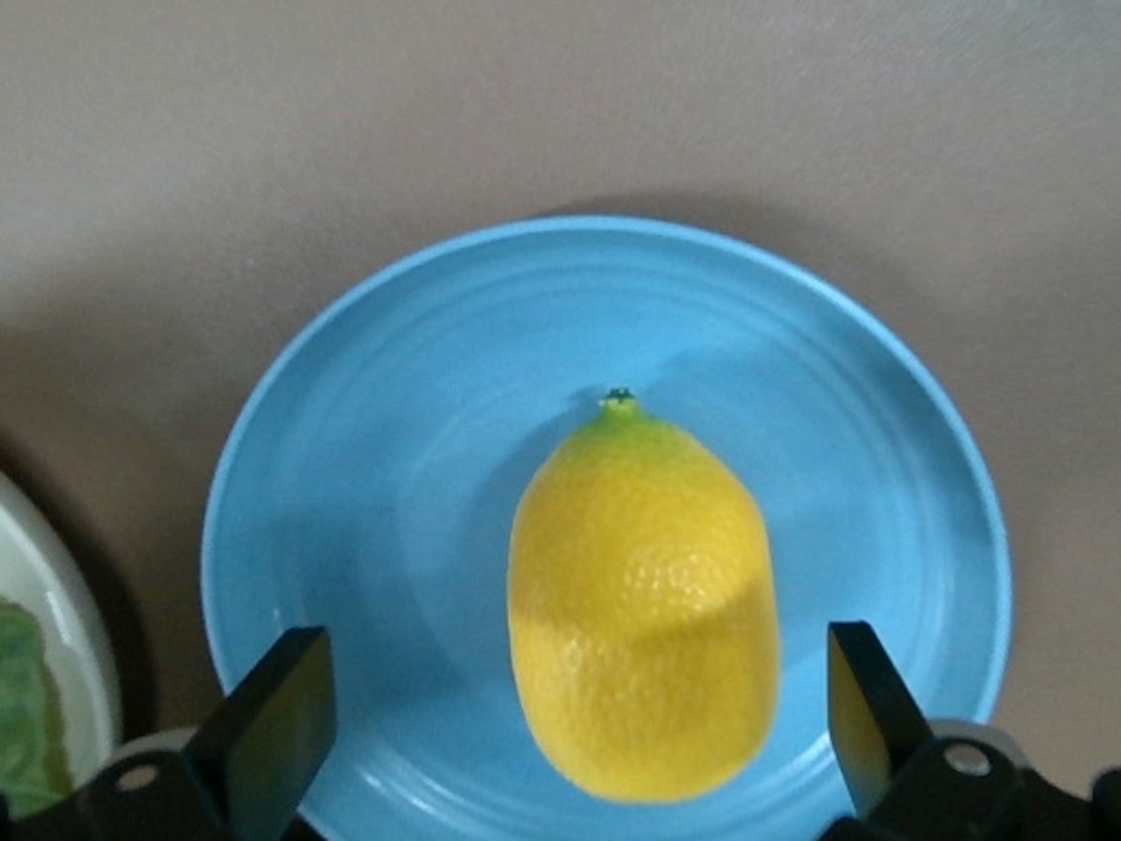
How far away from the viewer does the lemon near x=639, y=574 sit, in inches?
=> Depth: 6.5 inches.
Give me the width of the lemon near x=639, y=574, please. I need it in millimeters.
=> About 56 millimeters, judging by the image.
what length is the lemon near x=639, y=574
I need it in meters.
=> 0.080 meters.
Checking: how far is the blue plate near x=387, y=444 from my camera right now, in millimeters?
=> It's about 215 millimeters away.
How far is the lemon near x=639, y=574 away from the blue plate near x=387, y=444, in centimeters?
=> My estimate is 8.4 centimeters.
